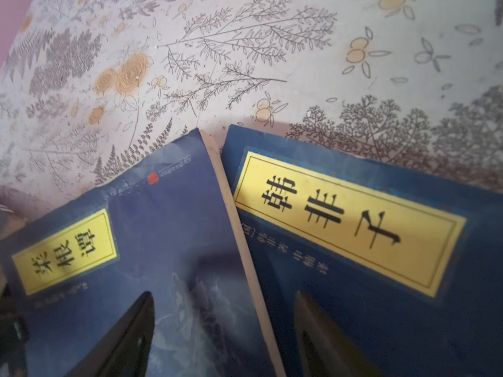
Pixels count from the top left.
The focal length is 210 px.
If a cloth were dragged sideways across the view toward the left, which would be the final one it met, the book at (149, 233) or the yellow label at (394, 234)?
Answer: The book.
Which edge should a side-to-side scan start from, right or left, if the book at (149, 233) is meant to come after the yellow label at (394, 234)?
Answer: Right.
